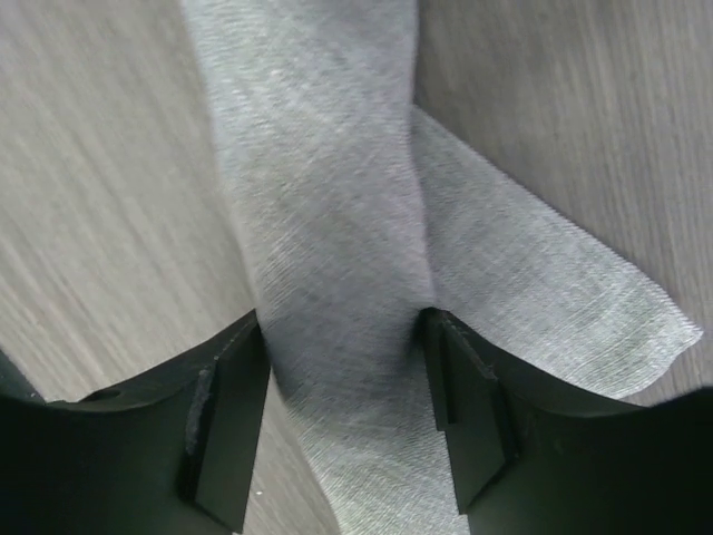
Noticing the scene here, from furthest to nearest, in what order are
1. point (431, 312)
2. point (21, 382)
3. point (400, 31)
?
1. point (21, 382)
2. point (431, 312)
3. point (400, 31)

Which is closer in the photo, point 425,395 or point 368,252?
point 368,252

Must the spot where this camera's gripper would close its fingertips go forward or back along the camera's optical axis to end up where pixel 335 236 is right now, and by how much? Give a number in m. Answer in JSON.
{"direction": "back", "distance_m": 0.020}

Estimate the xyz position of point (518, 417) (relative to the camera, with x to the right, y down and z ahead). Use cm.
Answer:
(2.6, 2.4, 7.0)

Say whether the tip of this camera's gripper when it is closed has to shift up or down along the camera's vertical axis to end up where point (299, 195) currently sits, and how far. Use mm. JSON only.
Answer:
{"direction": "up", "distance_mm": 38}

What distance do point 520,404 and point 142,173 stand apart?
126 mm

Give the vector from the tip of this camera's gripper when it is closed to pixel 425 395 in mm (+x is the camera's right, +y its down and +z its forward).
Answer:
(26, 27, 3)

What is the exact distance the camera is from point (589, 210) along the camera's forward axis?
136 mm

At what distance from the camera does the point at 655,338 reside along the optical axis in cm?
15.1

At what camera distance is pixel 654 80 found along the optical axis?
4.77 inches

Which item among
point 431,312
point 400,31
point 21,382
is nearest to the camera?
point 400,31

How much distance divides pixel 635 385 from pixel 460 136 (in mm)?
113

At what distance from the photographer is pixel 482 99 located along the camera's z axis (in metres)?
0.125

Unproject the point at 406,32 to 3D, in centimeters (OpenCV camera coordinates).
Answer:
(1.3, -6.2, 11.5)

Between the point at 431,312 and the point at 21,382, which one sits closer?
the point at 431,312

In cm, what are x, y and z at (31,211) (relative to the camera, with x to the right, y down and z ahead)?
(-10.7, -1.8, 14.2)

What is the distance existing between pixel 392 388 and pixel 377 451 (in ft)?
0.098

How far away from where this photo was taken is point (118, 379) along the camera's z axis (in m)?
0.166

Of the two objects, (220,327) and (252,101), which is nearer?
(252,101)

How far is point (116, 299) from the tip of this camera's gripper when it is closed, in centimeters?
8.3

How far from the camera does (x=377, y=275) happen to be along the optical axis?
0.441ft

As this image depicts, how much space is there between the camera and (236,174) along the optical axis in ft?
0.421

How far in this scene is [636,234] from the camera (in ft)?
0.454

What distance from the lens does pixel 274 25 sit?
0.370 ft

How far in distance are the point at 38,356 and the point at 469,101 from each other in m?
0.178
